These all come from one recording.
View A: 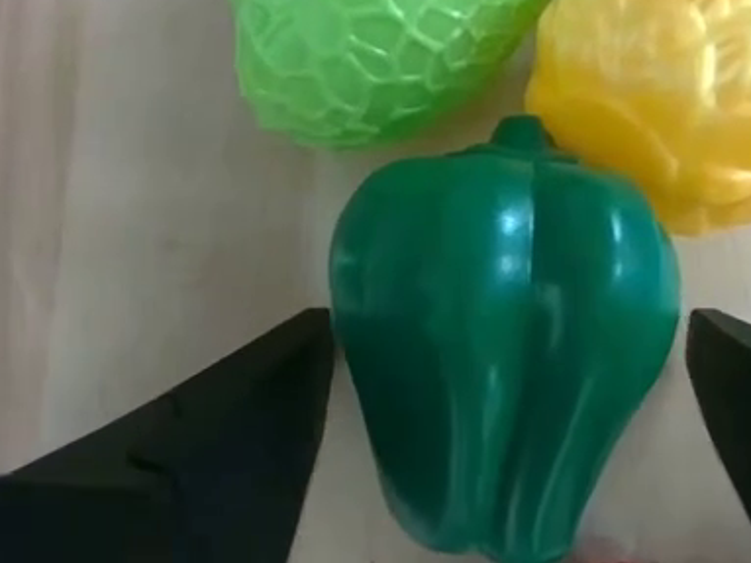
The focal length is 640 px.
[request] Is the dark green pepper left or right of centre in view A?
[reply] right
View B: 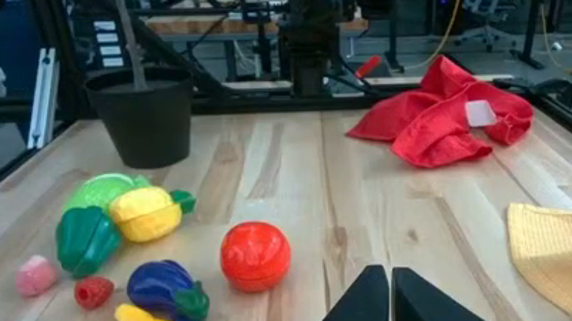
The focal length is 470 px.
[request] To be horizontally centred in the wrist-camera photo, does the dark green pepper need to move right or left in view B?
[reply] right
